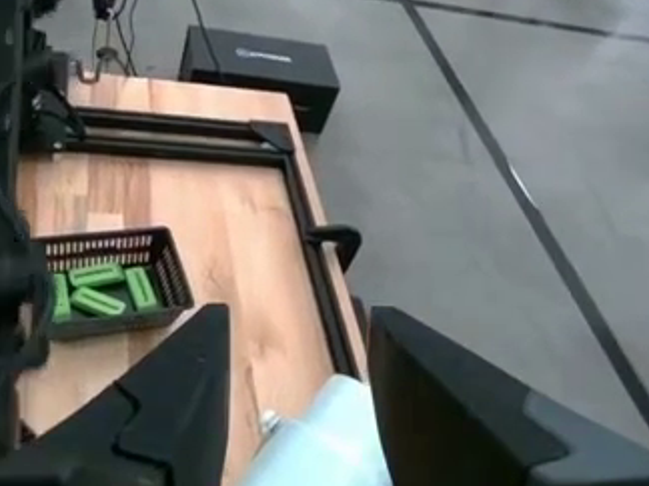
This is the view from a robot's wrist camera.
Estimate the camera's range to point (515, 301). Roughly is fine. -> 2.3 metres
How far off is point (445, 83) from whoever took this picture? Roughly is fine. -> 3.1 metres
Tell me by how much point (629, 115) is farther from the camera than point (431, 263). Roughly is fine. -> 1.2 metres
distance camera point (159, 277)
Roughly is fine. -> 0.7 metres
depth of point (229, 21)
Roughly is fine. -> 2.9 metres
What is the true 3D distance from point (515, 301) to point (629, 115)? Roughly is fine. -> 1.7 metres
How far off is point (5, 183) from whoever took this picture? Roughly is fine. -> 0.4 metres
